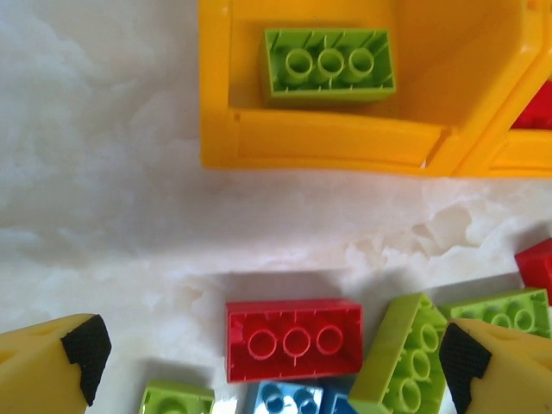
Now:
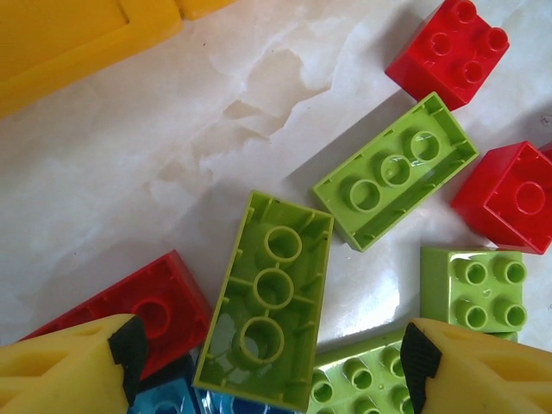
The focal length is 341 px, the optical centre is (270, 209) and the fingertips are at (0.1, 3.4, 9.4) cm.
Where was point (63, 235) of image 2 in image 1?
[279, 246]
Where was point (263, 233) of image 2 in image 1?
[420, 323]
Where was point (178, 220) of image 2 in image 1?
[352, 278]
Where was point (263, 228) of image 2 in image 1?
[420, 320]
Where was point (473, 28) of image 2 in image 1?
out of view
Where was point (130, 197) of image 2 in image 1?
[332, 247]
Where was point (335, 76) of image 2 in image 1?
[485, 241]
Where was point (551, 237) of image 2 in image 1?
out of view
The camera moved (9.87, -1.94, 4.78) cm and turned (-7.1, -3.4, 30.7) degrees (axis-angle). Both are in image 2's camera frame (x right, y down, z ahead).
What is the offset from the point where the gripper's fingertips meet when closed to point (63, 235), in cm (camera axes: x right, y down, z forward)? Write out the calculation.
Same point in image 1: (279, 246)
Lens distortion: small
Corrected for the turn = (279, 246) rotated by (7.1, 3.4, -30.7) degrees = (305, 191)
Shift in x = 305 - 63 = 242 px
Pixels from centre = 305 - 270 = 35 px
Depth = (focal length · move right - pixels from centre · move ahead) / shift = (341 · 9.87 - 35 · 4.78) / 242 = (3365.67 - 167.3) / 242 = 3198.37 / 242 = 13.2 cm
Right of the camera = (x - centre x) · depth / focal length = (63 - 270) · 13.2 / 341 = -8.0 cm
Down from the camera = (y - centre y) · depth / focal length = (235 - 209) · 13.2 / 341 = 1.0 cm
Offset = (right, down, depth) - fingertips = (-8.0, 1.0, 13.2) - (0.1, 3.4, 9.4) = (-8.1, -2.4, 3.8) cm
Would closing now pinch that exact spot? no
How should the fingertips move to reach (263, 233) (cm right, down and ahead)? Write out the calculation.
Same point in image 1: (420, 323)
Lens distortion: small
Corrected for the turn = (420, 323) rotated by (7.1, 3.4, -30.7) degrees = (468, 185)
Shift in x = 468 - 263 = 205 px
Pixels from centre = 468 - 270 = 198 px
Depth = (focal length · move right - pixels from centre · move ahead) / shift = (341 · 9.87 - 198 · 4.78) / 205 = (3365.67 - 946.44) / 205 = 2419.23 / 205 = 11.8 cm
Right of the camera = (x - centre x) · depth / focal length = (263 - 270) · 11.8 / 341 = -0.2 cm
Down from the camera = (y - centre y) · depth / focal length = (233 - 209) · 11.8 / 341 = 0.8 cm
Offset = (right, down, depth) - fingertips = (-0.2, 0.8, 11.8) - (0.1, 3.4, 9.4) = (-0.3, -2.6, 2.4) cm
Would closing now pinch that exact spot? no
